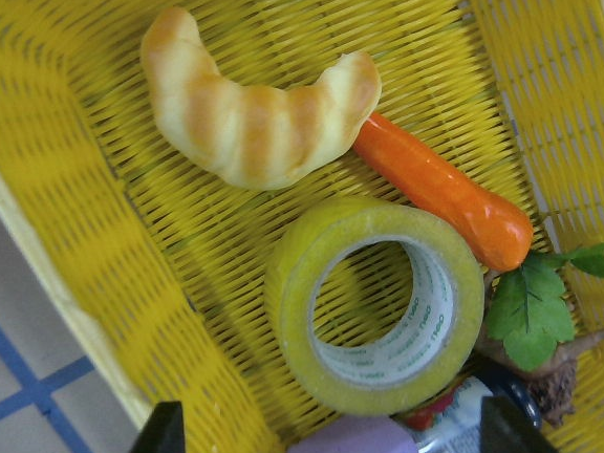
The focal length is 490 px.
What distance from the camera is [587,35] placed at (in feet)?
0.763

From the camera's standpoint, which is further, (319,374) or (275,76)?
(275,76)

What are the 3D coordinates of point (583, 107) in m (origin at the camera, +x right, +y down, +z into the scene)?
(0.144, -0.061, 0.253)

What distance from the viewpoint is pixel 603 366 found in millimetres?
322

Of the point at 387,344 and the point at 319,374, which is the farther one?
the point at 387,344

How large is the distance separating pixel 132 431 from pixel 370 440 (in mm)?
142

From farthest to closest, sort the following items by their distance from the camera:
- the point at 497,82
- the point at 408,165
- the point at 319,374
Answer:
1. the point at 497,82
2. the point at 408,165
3. the point at 319,374

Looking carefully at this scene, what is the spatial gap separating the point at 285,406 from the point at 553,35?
254 mm

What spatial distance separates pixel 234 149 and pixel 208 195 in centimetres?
5.3

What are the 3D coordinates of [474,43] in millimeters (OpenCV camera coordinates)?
(100, -106, 286)

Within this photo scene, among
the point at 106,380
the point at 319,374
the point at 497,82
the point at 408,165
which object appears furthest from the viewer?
the point at 497,82

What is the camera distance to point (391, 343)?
0.294m

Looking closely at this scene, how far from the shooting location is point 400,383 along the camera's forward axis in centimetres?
26.0

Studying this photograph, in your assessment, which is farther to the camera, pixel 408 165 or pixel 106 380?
pixel 408 165

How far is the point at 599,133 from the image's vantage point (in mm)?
252

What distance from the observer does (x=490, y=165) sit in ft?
0.990

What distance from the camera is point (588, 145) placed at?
0.856ft

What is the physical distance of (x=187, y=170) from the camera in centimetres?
26.7

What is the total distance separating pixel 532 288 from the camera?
0.287 meters

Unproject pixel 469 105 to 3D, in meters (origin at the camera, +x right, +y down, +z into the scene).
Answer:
(0.099, -0.072, 0.292)

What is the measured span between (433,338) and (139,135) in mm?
194

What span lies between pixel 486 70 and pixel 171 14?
7.10 inches

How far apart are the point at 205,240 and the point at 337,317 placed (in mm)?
95
